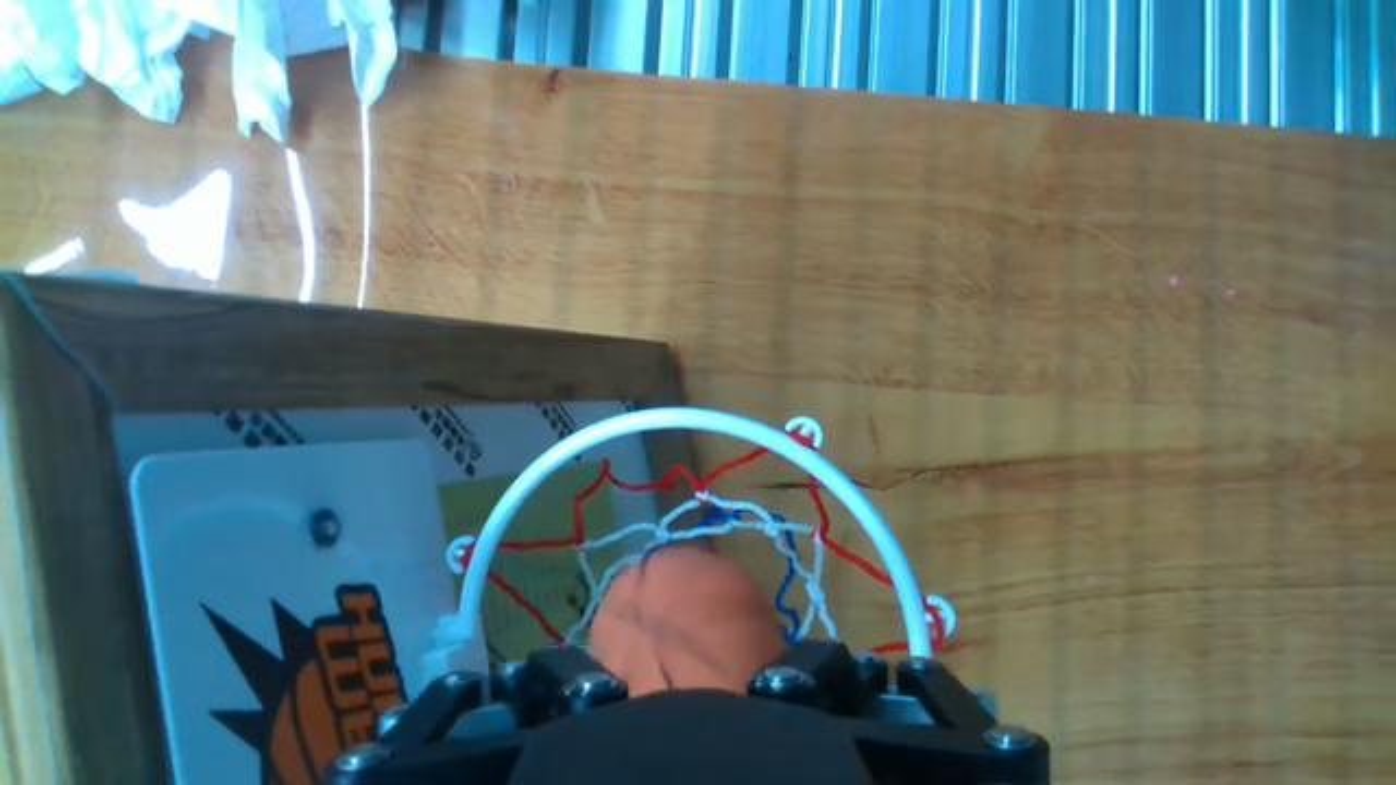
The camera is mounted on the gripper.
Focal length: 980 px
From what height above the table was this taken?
0.525 m

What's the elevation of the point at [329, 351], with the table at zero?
0.229 m

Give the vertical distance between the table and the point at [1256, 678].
0.000 m

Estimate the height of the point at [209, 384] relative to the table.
0.266 m

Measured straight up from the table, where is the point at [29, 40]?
0.038 m

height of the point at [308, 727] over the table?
0.259 m

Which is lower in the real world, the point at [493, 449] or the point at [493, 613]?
The point at [493, 449]

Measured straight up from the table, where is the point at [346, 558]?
0.236 m

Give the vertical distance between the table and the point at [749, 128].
0.000 m

